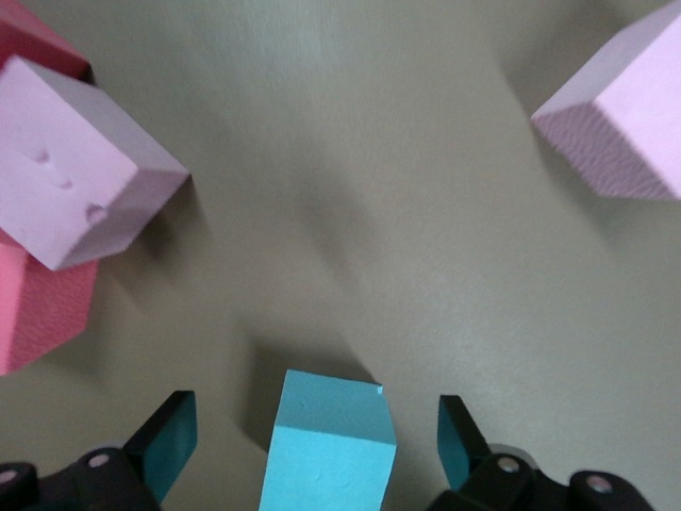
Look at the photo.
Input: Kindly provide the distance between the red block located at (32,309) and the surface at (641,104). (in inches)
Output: roughly 11.0 inches
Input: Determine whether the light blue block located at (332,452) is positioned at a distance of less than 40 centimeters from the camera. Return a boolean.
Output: true
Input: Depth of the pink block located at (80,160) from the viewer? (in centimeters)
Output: 16.7 centimeters, roughly.
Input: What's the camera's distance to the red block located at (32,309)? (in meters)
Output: It's 0.188 meters away.
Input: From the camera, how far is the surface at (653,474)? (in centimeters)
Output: 26.7 centimeters.
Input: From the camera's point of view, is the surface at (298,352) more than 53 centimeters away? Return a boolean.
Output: false
